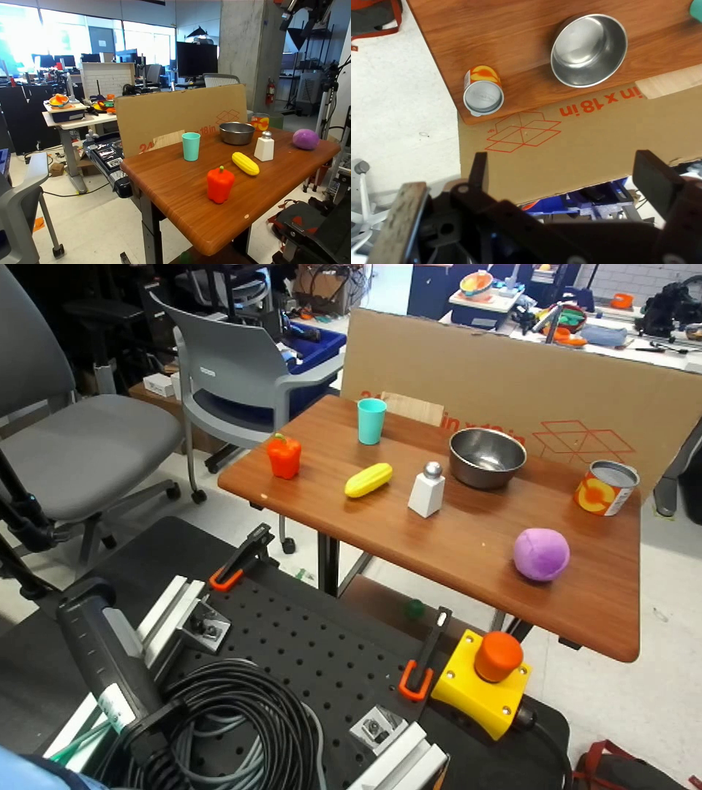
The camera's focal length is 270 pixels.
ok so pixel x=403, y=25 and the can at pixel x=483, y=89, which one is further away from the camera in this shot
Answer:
pixel x=403, y=25
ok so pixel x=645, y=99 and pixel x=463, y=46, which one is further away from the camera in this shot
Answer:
pixel x=645, y=99
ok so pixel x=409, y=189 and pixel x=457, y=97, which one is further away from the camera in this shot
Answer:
pixel x=457, y=97
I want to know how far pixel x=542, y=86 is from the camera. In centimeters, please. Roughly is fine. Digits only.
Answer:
50
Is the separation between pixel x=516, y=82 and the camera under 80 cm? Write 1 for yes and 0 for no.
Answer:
1
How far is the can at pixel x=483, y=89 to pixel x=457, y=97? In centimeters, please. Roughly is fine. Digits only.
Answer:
8
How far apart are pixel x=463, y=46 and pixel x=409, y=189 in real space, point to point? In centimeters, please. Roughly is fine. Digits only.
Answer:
36
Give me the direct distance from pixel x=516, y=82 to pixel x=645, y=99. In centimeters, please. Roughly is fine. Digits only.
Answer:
24
